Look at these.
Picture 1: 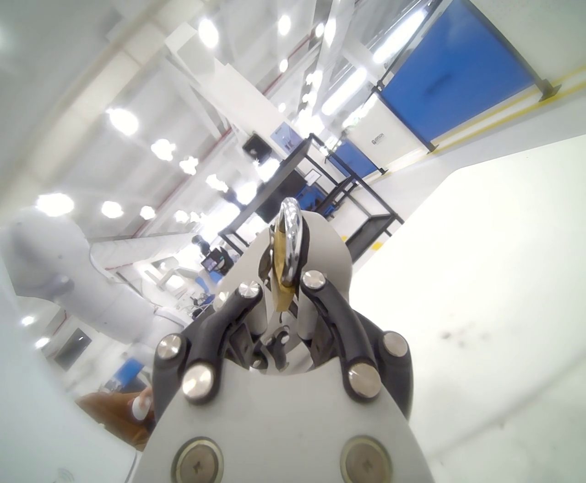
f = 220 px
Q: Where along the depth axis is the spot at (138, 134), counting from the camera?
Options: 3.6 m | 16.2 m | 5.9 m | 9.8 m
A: 3.6 m
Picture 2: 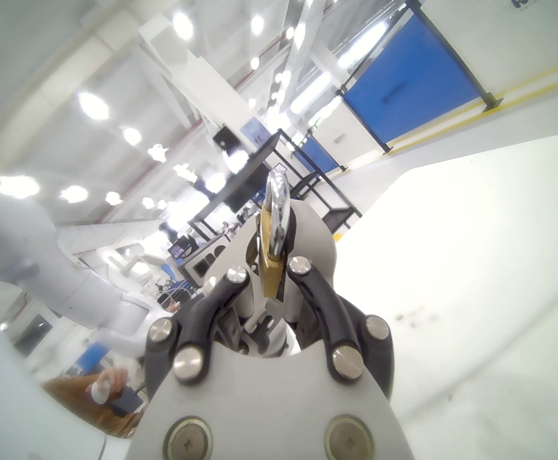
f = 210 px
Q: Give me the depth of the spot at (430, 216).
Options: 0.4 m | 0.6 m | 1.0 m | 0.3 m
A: 0.4 m
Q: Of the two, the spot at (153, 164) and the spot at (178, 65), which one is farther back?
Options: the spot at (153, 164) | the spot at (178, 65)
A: the spot at (153, 164)
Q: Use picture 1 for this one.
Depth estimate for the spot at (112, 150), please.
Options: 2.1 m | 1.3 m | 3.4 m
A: 3.4 m
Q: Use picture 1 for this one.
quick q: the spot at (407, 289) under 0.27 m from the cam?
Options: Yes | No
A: No
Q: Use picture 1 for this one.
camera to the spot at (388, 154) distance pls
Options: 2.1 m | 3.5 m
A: 3.5 m
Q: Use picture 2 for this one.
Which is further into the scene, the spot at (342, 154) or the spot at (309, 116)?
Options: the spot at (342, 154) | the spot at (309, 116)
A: the spot at (309, 116)
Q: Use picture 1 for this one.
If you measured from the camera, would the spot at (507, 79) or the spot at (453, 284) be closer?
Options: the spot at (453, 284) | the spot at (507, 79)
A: the spot at (453, 284)
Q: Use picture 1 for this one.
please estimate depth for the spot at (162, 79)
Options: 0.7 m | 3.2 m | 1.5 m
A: 3.2 m
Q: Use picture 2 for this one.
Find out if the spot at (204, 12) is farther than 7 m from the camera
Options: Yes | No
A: No
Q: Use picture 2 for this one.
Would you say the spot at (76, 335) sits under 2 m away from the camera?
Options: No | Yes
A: No
